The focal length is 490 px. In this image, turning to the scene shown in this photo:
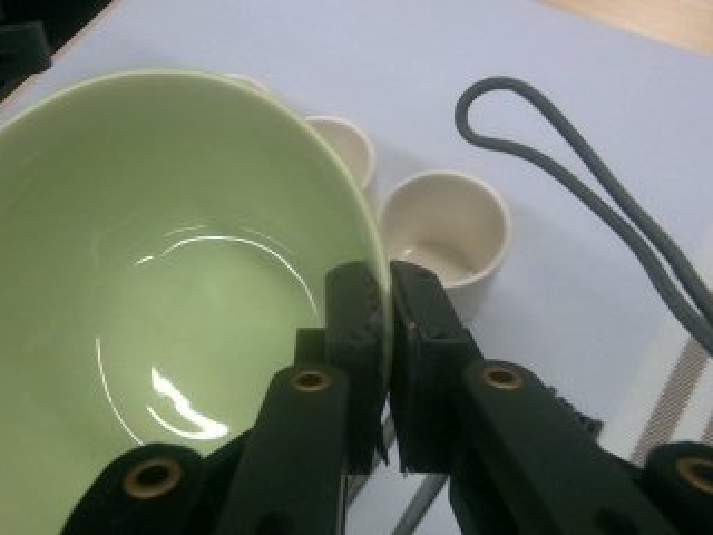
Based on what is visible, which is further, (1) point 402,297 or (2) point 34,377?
(2) point 34,377

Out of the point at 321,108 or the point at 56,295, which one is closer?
the point at 56,295

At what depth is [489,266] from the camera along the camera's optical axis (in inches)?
9.31

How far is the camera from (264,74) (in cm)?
36.9

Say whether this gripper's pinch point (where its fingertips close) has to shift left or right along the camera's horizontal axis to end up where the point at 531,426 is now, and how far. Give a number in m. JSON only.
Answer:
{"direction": "right", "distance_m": 0.018}

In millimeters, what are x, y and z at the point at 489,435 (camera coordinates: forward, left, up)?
(61, -16, -21)

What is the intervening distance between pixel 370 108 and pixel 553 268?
0.165m

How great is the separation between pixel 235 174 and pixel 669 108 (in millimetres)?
303

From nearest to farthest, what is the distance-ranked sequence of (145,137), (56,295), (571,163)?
(145,137), (56,295), (571,163)

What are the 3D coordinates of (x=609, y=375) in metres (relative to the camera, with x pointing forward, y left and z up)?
(0.256, -0.130, -0.056)

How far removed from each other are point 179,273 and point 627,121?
0.971 feet

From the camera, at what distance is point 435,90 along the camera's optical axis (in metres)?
0.345

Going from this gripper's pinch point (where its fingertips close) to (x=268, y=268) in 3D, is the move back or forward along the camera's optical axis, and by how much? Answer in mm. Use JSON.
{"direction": "forward", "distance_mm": 58}

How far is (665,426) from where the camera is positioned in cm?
24.4

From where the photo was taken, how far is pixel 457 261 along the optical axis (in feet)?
0.928

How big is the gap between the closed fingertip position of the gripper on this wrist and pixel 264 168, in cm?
5.1

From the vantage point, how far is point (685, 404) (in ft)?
0.812

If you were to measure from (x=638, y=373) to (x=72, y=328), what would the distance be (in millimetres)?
262

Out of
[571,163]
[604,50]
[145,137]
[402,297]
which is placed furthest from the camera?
[604,50]

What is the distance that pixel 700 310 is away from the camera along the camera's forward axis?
26.7 cm

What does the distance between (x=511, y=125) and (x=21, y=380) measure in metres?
0.304

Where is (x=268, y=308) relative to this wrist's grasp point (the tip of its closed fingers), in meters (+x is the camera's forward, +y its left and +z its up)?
(0.058, 0.034, -0.008)

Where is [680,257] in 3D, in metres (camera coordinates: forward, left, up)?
(0.278, -0.181, 0.006)

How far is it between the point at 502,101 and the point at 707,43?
15.5cm

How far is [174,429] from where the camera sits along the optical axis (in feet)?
0.541

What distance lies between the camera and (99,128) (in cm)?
12.8

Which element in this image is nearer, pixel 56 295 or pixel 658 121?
pixel 56 295
